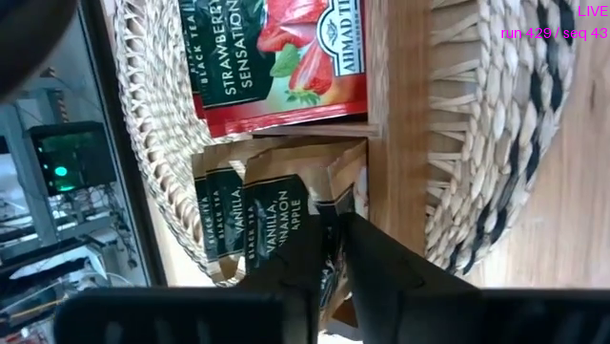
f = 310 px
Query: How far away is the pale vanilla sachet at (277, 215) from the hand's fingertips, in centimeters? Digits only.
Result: 2.3
